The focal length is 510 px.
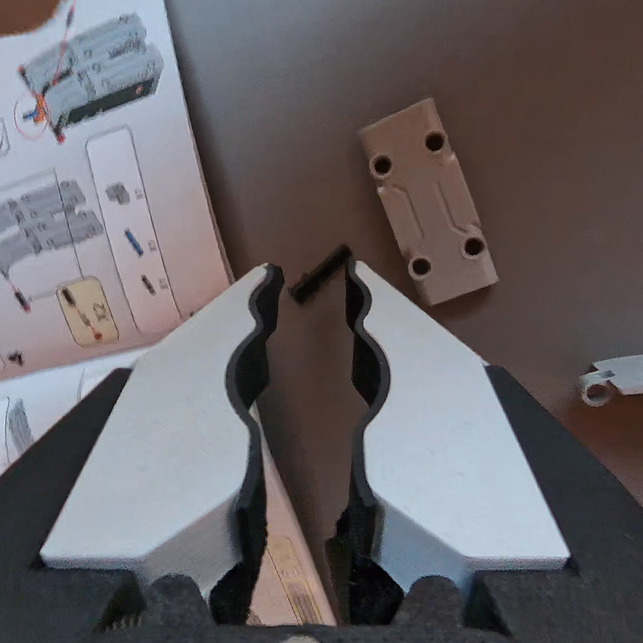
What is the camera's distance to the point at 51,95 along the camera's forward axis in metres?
0.172

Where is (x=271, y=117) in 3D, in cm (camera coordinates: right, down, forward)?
(-1.6, -6.5, 16.0)

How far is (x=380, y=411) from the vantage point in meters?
0.086

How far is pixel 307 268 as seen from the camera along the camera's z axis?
16.8 cm

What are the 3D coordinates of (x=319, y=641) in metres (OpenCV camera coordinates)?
(0.000, 0.033, 0.053)

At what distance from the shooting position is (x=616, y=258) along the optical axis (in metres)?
0.147

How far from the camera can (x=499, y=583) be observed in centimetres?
6.2

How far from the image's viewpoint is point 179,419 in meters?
0.084

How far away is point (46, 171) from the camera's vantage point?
176 mm

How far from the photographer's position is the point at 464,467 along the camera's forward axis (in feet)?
0.249

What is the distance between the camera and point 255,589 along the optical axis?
0.188m

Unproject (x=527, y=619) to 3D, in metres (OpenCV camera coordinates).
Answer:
(0.023, 0.034, 0.058)
